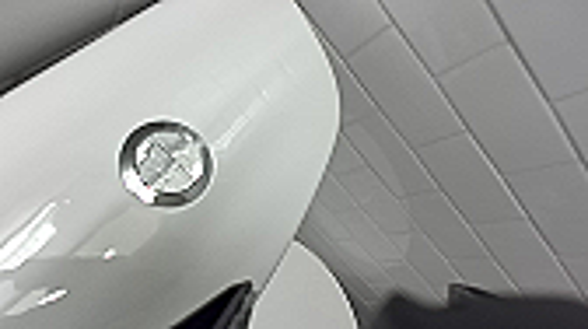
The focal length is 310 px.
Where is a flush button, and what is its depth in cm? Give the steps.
Location: (166, 162)
Opposite edges: (120, 162), (211, 162)
Size in pixels = 211 - 120 = 91 px
Real size ≈ 5.6 cm
Depth = focal length · real size / size in pixels = 310 · 5.6 / 91 = 19.1 cm
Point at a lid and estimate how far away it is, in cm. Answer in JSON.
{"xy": [302, 292], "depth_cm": 70.0}
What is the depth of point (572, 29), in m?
0.264
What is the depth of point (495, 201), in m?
0.415
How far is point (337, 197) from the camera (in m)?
0.590
